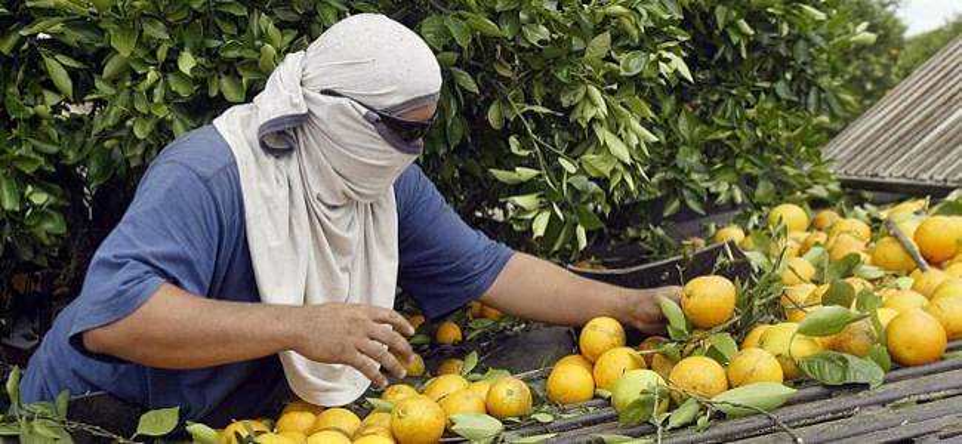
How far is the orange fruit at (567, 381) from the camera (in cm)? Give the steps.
Edges: (545, 385), (594, 385)
Physical span ~ 11.1 cm
Apparent span = 594 - 545 = 49 px
Focal length ~ 1190 px
Distance from the camera = focal length * physical span / apparent span = 1190 * 11.1 / 49 = 269.6 cm
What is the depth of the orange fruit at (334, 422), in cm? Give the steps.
Edges: (316, 418), (361, 424)
Physical span ~ 9.8 cm
Apparent span = sqrt((361 - 316)**2 + (424 - 418)**2) = 45 px
Distance from the camera = focal length * physical span / apparent span = 1190 * 9.8 / 45 = 259.2 cm
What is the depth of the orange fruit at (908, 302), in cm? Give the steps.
Edges: (883, 300), (928, 300)
Physical span ~ 10.6 cm
Apparent span = 928 - 883 = 45 px
Distance from the camera = focal length * physical span / apparent span = 1190 * 10.6 / 45 = 280.3 cm
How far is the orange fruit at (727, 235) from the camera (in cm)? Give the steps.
Edges: (714, 233), (745, 235)
Physical span ~ 10.5 cm
Apparent span = sqrt((745 - 714)**2 + (235 - 233)**2) = 31 px
Distance from the camera = focal length * physical span / apparent span = 1190 * 10.5 / 31 = 403.1 cm
